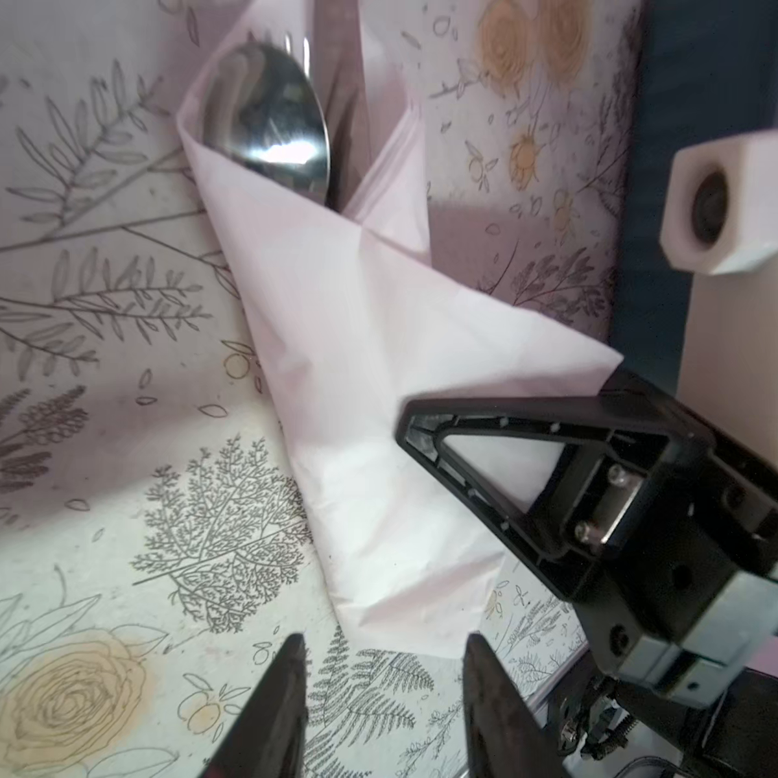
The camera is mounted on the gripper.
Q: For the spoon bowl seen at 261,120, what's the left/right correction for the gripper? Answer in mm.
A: left by 31 mm
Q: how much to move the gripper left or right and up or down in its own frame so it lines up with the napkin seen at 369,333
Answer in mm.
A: left by 4 mm, up by 48 mm
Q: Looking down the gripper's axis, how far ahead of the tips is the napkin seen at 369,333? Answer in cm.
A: 6.6 cm
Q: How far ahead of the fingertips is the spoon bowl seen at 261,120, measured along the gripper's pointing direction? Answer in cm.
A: 7.2 cm
